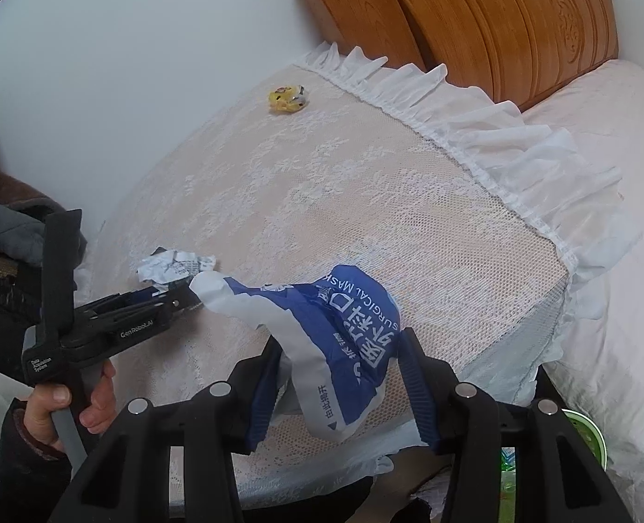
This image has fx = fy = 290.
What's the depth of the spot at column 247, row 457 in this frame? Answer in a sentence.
Its depth is about 17.1 cm.

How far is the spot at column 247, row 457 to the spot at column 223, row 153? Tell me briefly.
Around 39.1 cm.

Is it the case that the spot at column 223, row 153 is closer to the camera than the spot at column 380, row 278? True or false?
False

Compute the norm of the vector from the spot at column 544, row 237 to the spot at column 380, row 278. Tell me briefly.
Just about 12.3 cm.

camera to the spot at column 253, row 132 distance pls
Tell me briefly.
About 39.0 cm.

